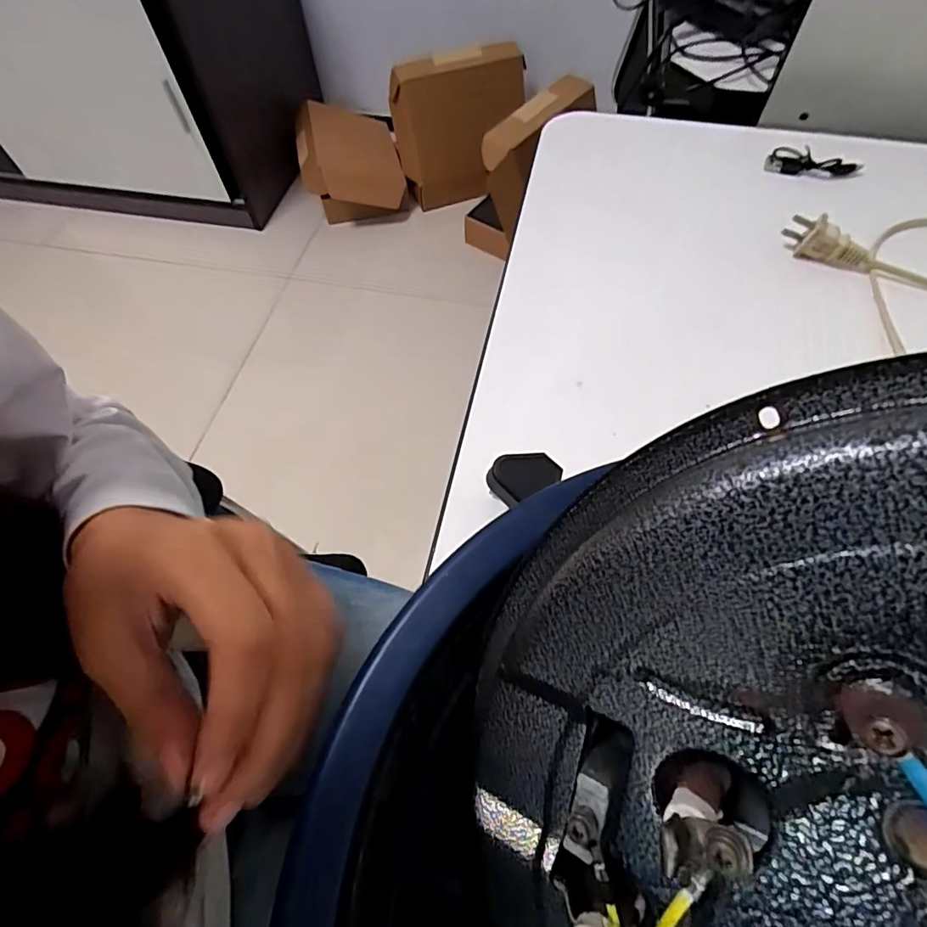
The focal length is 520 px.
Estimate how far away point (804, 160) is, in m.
0.421
